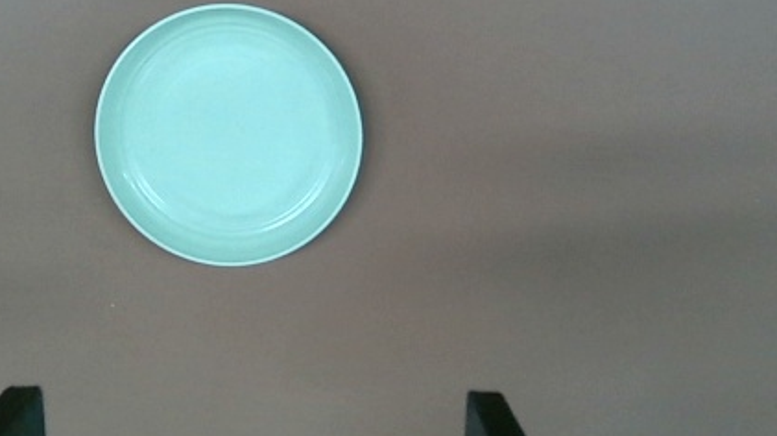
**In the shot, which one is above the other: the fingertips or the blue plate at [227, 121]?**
the blue plate at [227, 121]

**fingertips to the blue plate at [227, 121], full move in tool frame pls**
left 4.8 cm, up 3.5 cm, forward 39.2 cm

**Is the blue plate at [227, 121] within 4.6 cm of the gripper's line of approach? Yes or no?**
no

